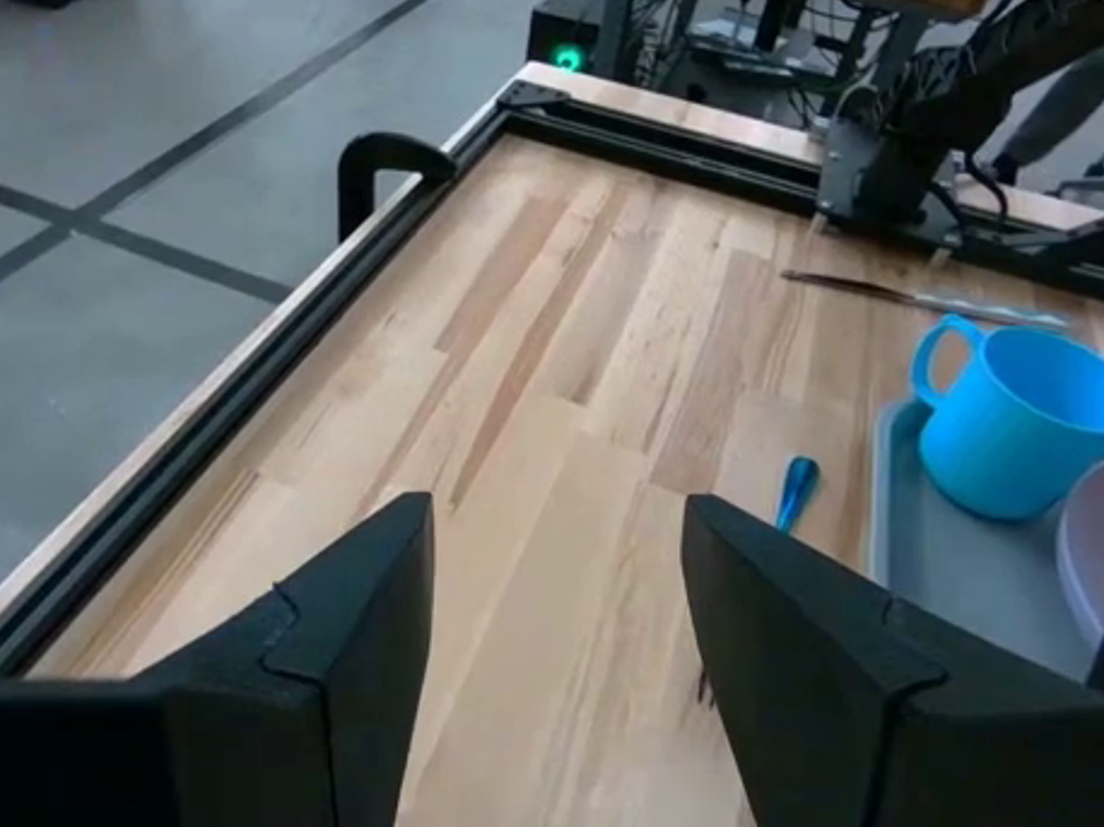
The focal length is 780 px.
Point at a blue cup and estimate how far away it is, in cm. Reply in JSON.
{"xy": [1006, 473], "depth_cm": 44.3}
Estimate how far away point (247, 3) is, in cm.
328.7
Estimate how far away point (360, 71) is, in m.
2.902
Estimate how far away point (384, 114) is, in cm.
266.9
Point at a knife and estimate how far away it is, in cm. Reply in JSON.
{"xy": [876, 288], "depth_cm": 65.2}
